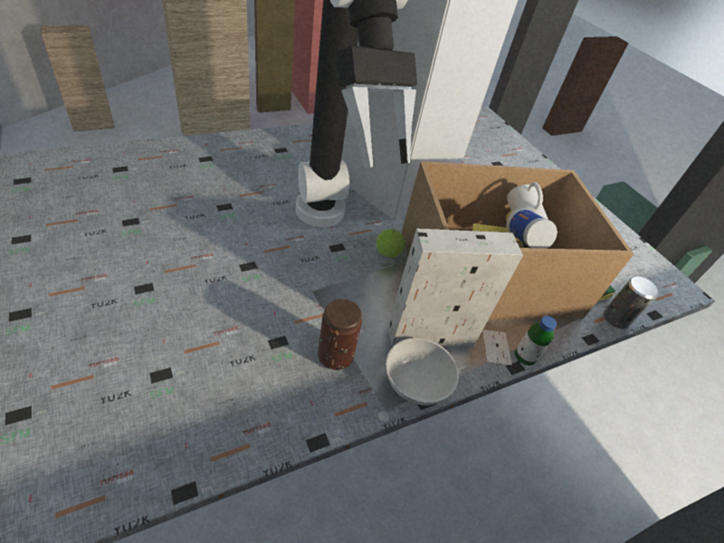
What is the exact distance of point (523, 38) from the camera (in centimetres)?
218.9

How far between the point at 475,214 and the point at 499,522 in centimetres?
98.4

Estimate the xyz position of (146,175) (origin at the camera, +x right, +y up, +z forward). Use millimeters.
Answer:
(-586, 261, 1272)

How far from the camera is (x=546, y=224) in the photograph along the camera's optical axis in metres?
0.967

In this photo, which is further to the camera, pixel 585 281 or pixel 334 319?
pixel 585 281

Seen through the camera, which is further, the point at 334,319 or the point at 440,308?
the point at 440,308

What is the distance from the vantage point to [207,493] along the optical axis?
2.451 ft

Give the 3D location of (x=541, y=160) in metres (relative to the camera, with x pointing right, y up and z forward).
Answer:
(0.625, 0.386, 1.631)

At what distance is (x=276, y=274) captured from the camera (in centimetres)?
109.0

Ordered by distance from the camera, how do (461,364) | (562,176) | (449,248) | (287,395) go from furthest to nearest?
(562,176)
(461,364)
(287,395)
(449,248)

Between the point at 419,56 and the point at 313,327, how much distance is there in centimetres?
62.0

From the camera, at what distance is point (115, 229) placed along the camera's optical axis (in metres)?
1.117

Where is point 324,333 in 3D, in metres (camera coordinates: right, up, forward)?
(-0.069, -0.115, 0.868)

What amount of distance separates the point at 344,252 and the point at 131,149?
703 mm

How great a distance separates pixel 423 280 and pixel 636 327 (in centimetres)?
63.9

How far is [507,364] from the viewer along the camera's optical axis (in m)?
1.005

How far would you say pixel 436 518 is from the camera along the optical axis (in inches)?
57.70

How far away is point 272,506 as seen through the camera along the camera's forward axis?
4.666 ft

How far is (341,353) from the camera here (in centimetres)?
88.8

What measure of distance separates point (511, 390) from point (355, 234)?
1021mm

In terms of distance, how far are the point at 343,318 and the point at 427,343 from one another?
0.679 ft

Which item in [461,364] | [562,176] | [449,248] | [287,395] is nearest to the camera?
[449,248]

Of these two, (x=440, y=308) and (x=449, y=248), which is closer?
(x=449, y=248)
